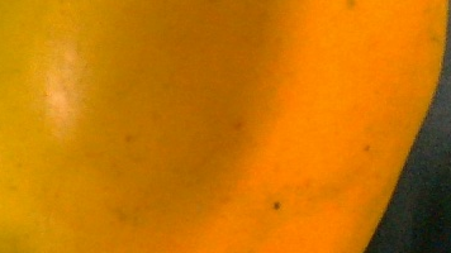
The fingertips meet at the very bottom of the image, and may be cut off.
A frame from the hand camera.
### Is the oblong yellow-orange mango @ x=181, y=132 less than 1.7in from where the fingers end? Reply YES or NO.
NO

